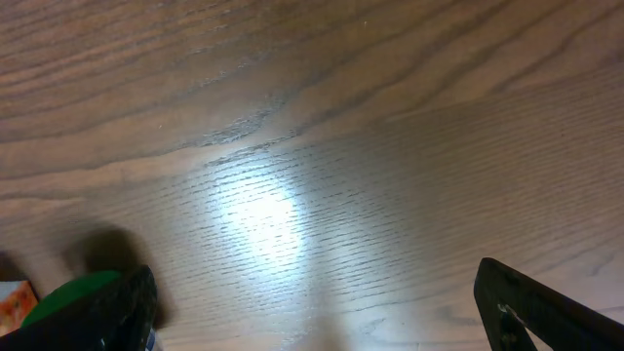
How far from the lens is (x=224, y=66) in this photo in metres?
0.186

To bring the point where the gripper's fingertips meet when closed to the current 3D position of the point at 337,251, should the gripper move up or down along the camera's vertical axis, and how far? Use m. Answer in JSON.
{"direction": "down", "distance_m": 0.025}

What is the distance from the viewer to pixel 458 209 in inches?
9.16

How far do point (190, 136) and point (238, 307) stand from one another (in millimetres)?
155

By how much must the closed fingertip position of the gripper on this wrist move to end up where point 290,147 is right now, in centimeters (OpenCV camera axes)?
(-1.2, -5.2, 11.4)

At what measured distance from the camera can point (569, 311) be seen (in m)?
0.062

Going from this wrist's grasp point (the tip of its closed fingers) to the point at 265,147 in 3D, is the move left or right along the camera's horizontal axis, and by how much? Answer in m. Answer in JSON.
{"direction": "left", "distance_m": 0.028}

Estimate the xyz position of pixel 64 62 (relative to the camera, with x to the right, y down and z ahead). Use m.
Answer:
(-0.142, -0.065, 0.183)

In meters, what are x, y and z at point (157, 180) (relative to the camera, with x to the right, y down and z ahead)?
(-0.104, 0.005, 0.217)

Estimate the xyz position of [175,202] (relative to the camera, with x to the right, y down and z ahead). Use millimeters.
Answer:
(-95, 20, 224)

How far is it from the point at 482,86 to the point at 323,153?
0.107 meters

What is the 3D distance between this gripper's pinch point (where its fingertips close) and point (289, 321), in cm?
20.9

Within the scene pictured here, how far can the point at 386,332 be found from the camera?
0.949ft

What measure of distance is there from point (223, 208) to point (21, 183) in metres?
0.138

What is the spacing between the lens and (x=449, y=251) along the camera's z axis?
0.818 feet

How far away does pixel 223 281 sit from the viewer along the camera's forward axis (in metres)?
0.257

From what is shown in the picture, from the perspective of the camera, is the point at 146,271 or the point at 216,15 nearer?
the point at 146,271

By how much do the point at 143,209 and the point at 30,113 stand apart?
0.089 meters

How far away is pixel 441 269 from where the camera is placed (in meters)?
0.257

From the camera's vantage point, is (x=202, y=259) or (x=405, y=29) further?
(x=202, y=259)

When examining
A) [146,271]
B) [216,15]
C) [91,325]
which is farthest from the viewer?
[216,15]

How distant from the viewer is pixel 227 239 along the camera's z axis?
9.43 inches

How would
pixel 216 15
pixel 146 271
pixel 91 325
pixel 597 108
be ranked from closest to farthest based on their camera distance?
pixel 91 325, pixel 146 271, pixel 216 15, pixel 597 108

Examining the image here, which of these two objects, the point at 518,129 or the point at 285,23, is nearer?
the point at 285,23

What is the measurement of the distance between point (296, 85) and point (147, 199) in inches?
5.22

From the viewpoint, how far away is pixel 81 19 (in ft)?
0.568

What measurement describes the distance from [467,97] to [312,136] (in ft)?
0.329
